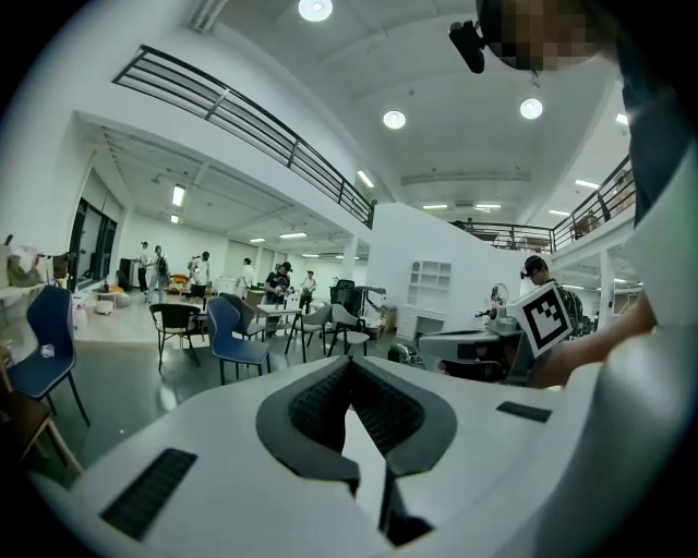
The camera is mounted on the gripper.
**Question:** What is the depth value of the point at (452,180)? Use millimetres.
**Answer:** 6295 mm

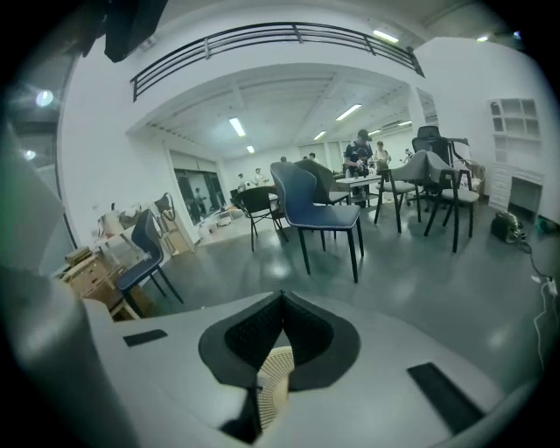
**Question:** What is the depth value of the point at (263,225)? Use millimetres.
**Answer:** 2597 mm

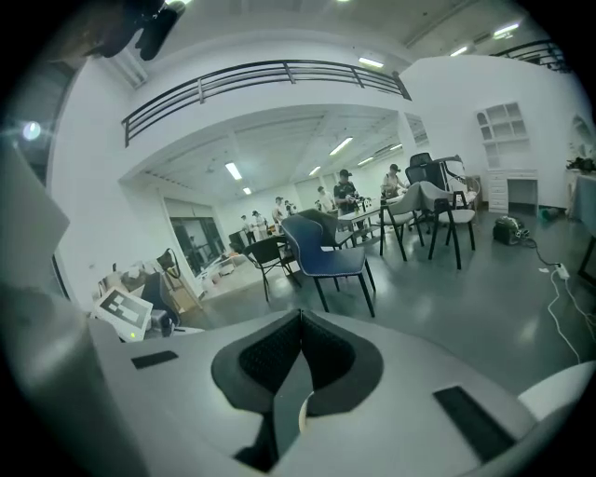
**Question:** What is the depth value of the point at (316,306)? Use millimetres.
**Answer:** 1322 mm

